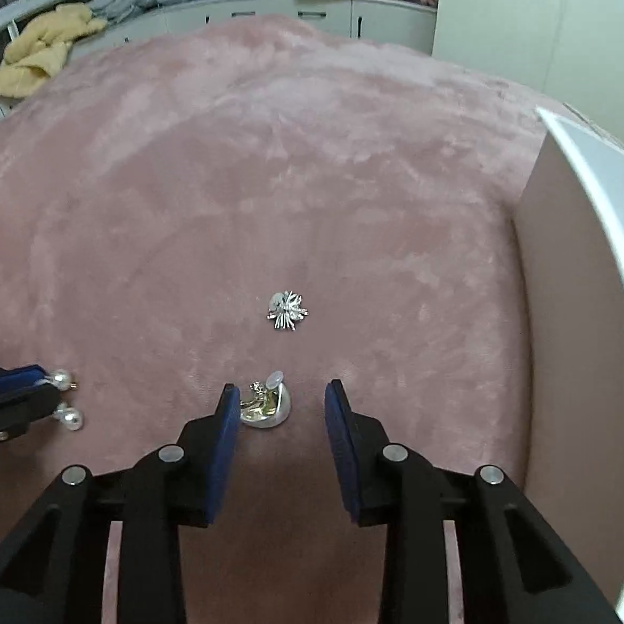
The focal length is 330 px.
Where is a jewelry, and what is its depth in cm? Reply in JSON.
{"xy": [284, 307], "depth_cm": 16.9}
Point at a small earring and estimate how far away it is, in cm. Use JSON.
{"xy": [269, 405], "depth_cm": 14.2}
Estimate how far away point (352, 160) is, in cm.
22.7
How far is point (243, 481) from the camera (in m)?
0.130
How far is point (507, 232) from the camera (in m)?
0.197
